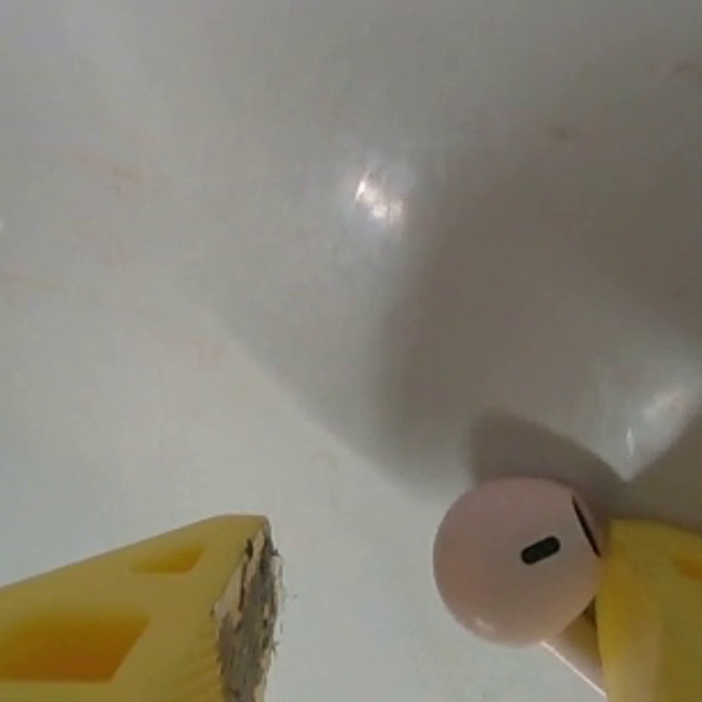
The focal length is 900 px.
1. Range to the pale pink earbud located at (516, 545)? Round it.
8cm
